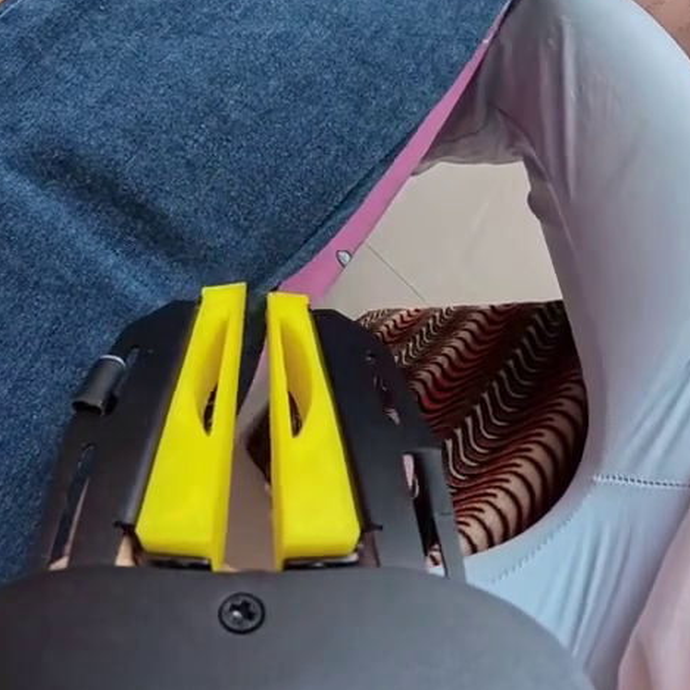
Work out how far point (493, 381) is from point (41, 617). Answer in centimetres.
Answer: About 43.4 centimeters.
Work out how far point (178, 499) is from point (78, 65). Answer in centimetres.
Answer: About 21.0 centimeters.
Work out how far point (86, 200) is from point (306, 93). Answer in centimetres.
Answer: About 13.2 centimeters.
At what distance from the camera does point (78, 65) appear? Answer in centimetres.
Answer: About 14.5 centimeters.
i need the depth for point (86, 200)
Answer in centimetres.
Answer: About 15.4 centimeters.
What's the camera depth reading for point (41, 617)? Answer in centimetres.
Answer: About 4.1 centimeters.
